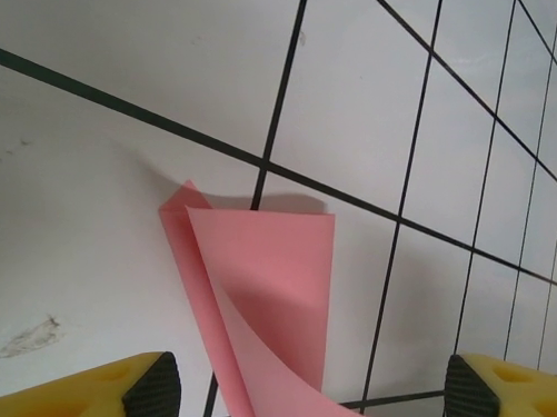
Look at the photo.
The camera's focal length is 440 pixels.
The camera's distance to the spot at (456, 217) comes out to 28 centimeters.
distance from the spot at (488, 274) to the spot at (167, 387) is roughly 30 centimeters
Taking depth into account, the spot at (456, 217) and the spot at (513, 301) are 14 centimeters apart.
